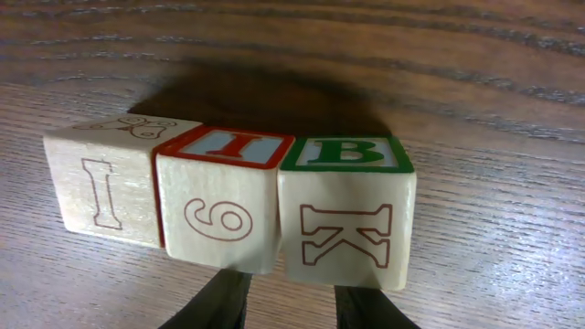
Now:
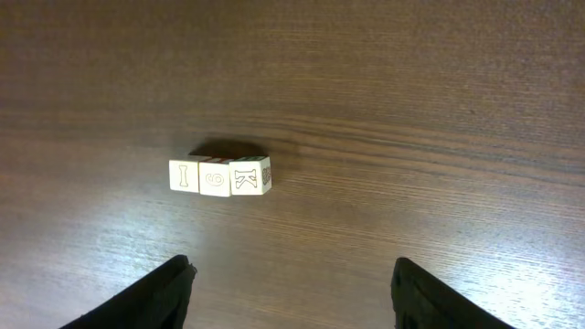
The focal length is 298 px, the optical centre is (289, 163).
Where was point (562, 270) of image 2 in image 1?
out of view
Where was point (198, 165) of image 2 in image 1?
[155, 166]
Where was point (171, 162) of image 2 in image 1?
[52, 145]
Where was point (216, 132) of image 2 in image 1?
[213, 41]
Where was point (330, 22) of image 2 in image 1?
out of view
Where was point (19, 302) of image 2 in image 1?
out of view
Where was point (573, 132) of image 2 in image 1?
out of view
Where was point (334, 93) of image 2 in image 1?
out of view
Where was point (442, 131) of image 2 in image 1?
out of view
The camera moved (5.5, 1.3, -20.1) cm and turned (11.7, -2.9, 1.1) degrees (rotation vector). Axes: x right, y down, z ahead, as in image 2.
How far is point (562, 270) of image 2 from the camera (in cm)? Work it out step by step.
Match in image 1: out of view, so can't triangulate
Depth ≈ 24.5 cm
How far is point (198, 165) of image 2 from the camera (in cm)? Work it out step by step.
Match in image 1: (155, 166)
Lens distortion: small
Corrected for the turn = (155, 166) rotated by (-11.7, 2.9, -1.1) degrees = (171, 230)
Disparity in y = 230 − 165 = 65 px
Pixels from centre = 230 − 163 = 67 px
Depth = (focal length × move down − pixels from centre × move ahead) ÷ disparity = (298 × 1.3 − 67 × (-20.1)) ÷ 65 = (387.4 − (-1346.7)) ÷ 65 = 1734.1 ÷ 65 = 26.7 cm
